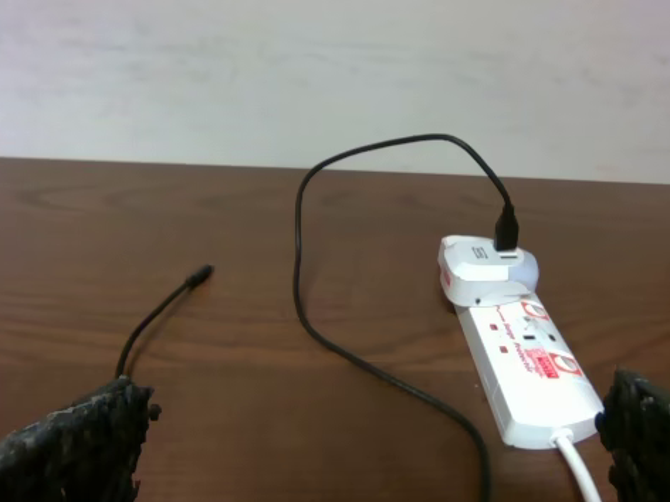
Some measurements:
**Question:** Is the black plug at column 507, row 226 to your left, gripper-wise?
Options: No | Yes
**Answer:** No

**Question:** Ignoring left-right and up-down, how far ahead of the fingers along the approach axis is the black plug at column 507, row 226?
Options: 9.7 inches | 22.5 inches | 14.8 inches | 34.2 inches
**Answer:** 9.7 inches

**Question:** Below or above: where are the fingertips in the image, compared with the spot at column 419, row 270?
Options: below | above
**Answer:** below

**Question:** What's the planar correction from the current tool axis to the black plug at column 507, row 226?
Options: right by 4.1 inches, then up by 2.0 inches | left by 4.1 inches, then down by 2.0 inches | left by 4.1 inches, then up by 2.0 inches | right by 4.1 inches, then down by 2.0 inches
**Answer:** right by 4.1 inches, then down by 2.0 inches

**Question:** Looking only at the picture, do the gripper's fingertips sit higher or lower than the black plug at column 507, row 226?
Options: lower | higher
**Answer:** lower

